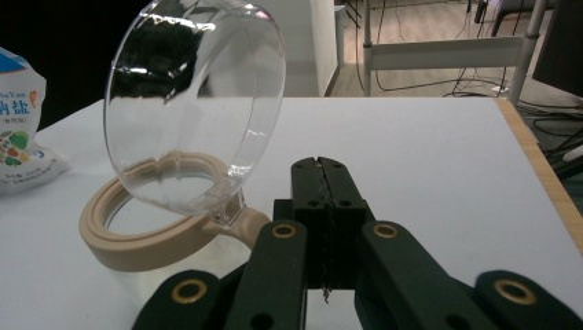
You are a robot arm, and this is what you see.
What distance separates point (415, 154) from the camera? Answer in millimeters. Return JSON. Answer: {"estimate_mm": 317}
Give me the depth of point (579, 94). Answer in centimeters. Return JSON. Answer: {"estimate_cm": 143.5}
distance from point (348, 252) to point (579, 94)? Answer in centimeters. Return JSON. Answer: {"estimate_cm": 196.4}
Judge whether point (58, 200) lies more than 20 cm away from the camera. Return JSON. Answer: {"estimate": true}
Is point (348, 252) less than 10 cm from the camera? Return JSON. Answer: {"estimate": true}
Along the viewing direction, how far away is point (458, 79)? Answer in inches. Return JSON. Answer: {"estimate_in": 80.2}
